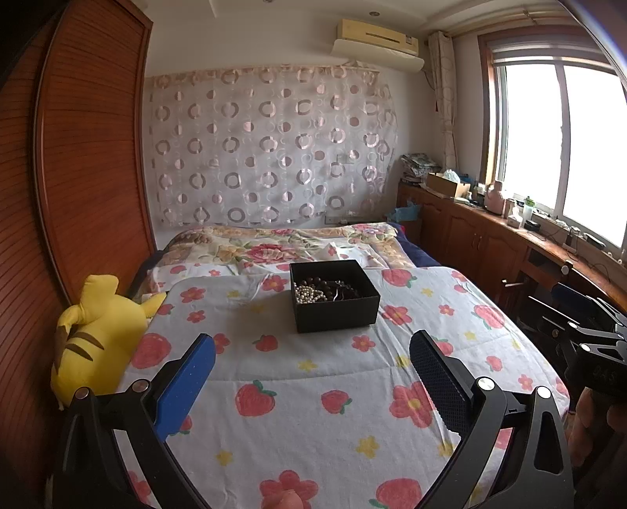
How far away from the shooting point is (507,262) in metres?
1.102

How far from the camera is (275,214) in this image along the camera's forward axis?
2173 mm

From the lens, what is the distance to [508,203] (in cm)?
123.7

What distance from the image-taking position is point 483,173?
5.122 ft

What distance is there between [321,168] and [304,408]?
6.879ft

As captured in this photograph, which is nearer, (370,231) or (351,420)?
(351,420)

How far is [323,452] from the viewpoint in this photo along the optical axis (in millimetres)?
194

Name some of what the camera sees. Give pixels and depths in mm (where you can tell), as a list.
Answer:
- yellow plush toy [94,337]
- white pearl string [308,293]
- wooden cabinet [490,235]: 1226 mm
- floral quilt [282,247]: 1313 mm
- open black box [335,309]: 346 mm
- strawberry-print bedspread [314,392]: 266 mm

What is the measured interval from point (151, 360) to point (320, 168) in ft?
6.788

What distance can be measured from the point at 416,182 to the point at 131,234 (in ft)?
7.437

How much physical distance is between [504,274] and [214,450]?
1588 millimetres

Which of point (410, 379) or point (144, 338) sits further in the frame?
point (144, 338)

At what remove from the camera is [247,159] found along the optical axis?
6.172ft

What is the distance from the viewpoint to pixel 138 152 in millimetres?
887

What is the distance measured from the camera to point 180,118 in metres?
1.557

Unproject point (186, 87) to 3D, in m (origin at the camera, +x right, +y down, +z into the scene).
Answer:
(-1.089, -1.546, 1.429)

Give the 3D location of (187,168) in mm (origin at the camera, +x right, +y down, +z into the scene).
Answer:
(-1107, -867, 1791)

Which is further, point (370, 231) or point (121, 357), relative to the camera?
point (370, 231)
